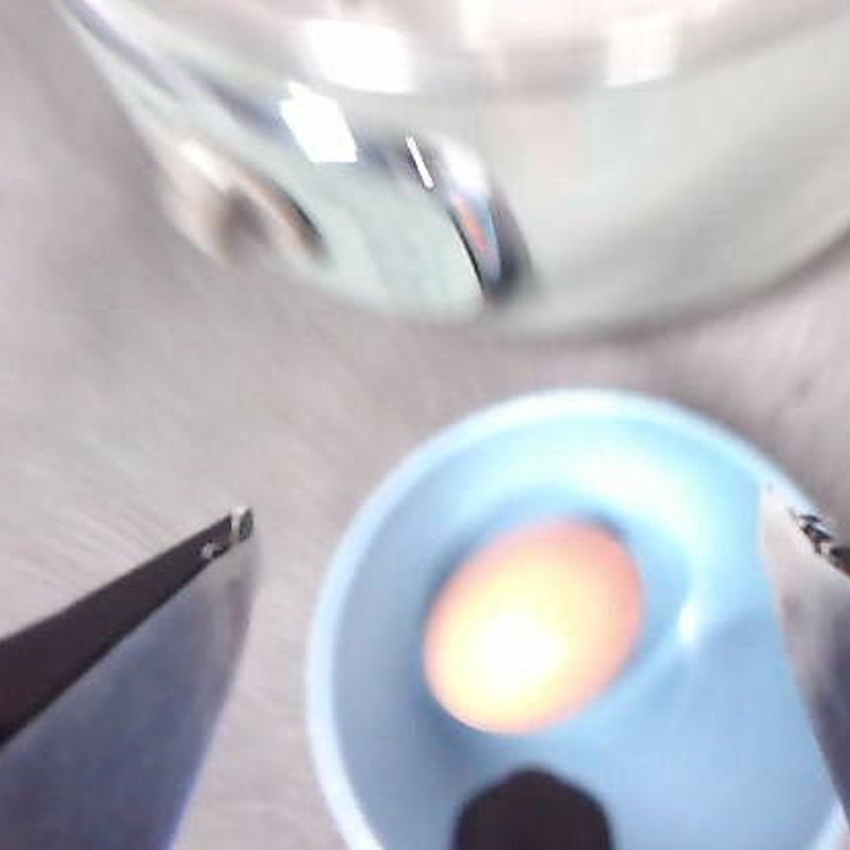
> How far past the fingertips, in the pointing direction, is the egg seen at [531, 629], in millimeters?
Looks like 67 millimetres.
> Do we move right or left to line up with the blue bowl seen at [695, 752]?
The answer is right.
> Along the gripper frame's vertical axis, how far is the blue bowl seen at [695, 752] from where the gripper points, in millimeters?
101 millimetres down in the tool frame.
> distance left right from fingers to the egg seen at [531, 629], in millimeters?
Roughly 3 millimetres right.
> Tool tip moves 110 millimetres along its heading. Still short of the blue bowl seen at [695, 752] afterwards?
no
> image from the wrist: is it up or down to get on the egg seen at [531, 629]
Direction: down.
